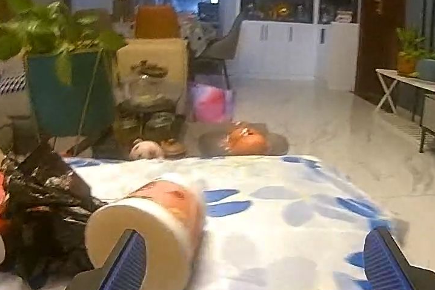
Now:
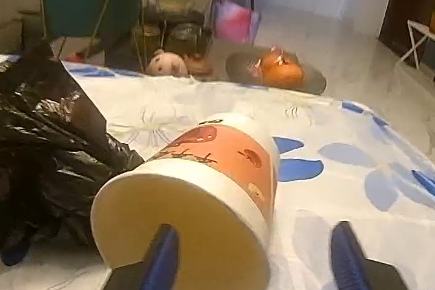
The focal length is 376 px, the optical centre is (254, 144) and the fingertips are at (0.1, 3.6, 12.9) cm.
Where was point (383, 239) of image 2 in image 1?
[294, 243]
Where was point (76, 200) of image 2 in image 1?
[77, 237]
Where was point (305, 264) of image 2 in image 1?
[228, 263]
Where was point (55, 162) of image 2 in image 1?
[61, 214]
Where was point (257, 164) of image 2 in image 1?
[181, 198]
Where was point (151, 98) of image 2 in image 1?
[129, 178]
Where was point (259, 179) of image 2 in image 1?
[181, 206]
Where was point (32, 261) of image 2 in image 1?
[51, 284]
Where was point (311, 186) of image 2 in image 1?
[240, 217]
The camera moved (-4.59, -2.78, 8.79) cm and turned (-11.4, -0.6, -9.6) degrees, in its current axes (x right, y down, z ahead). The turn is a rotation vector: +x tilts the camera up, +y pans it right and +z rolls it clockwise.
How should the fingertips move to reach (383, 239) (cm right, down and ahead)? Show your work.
In image 1: (294, 243)
Lens distortion: too large to triangulate
Estimated depth ≈ 18.8 cm
Right of the camera ≈ 6.9 cm
Down from the camera ≈ 5.1 cm
Offset = (right, down, depth) − fingertips = (6.9, 5.1, 18.8) − (0.1, 3.6, 12.9) = (6.8, 1.5, 5.9) cm
If I closed now, would that point be between the fingertips? no
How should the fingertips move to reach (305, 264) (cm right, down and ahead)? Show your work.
In image 1: (228, 263)
Lens distortion: small
Corrected for the turn = (228, 263) rotated by (11.4, 0.6, 9.6) degrees = (220, 180)
Parallax in x = 220 − 305 = -85 px
Pixels from centre = 220 − 254 = -34 px
Depth = (focal length × move right − pixels from centre × move ahead) ÷ parallax = (376 × (-4.59) − (-34) × 8.79) ÷ (-85) = (-1725.84 − (-298.86)) ÷ (-85) = -1426.98 ÷ (-85) = 16.8 cm
Right of the camera ≈ 2.4 cm
Down from the camera ≈ 5.6 cm
Offset = (right, down, depth) − fingertips = (2.4, 5.6, 16.8) − (0.1, 3.6, 12.9) = (2.3, 2.0, 3.9) cm
If I closed now, would that point be between the fingertips? no
